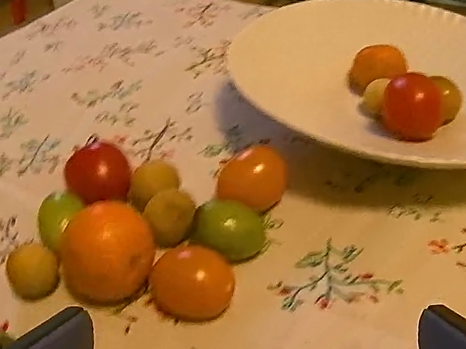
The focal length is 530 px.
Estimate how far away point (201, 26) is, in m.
0.448
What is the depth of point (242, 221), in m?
0.232
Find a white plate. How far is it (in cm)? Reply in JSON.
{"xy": [289, 60], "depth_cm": 33.7}
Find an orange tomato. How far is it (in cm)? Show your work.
Pixel: (253, 178)
Edge pixels: (224, 165), (286, 186)
Span in the image = √((286 − 224)² + (186 − 165)²) = 65 px
Actual span ≈ 3.2 cm
Depth = focal length × actual span / span in the image = 530 × 3.2 / 65 = 26.1 cm
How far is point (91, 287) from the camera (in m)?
0.209
